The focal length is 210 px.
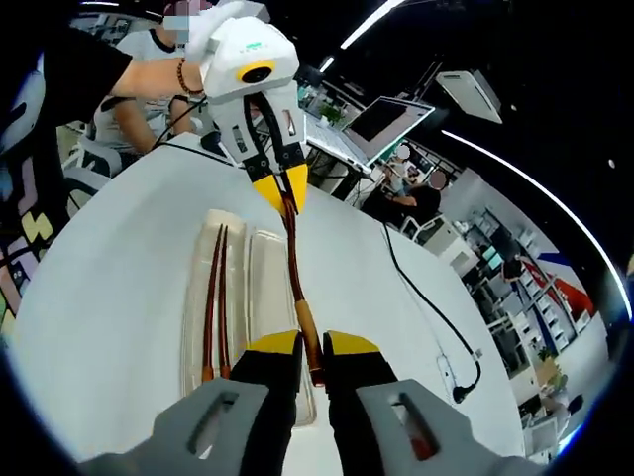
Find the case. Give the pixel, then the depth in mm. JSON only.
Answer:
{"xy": [260, 288], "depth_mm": 222}

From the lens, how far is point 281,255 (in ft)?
0.92

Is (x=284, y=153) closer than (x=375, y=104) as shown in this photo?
Yes

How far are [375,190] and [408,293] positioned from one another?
189.6 centimetres

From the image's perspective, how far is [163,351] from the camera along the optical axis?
115mm

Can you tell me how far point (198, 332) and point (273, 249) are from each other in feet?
0.51

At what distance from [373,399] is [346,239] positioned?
381 mm

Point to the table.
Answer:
(119, 258)

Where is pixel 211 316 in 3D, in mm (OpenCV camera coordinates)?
(-91, 71, 162)

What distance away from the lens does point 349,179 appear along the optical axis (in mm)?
698

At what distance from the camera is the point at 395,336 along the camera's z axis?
27.9 centimetres

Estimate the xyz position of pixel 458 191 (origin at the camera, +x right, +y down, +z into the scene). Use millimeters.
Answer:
(3551, -1129, 4162)

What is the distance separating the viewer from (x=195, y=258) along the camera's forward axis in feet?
0.65

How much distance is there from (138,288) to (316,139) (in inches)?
17.08

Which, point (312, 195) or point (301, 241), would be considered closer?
point (301, 241)

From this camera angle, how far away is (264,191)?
0.18 m

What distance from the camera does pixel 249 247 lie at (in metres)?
0.26

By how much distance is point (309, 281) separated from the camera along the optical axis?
27.4 cm

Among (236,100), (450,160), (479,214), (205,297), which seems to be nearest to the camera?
(236,100)
